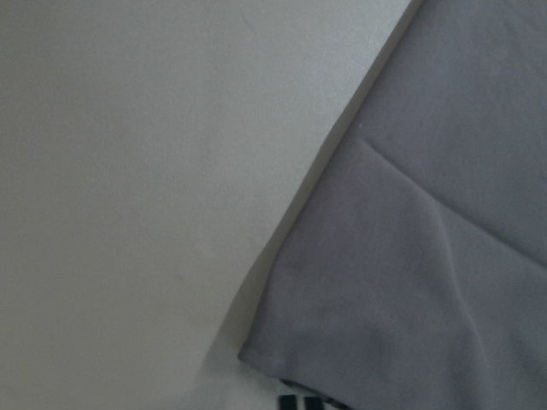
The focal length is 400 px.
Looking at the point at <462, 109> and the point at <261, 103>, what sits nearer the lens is the point at <261, 103>.
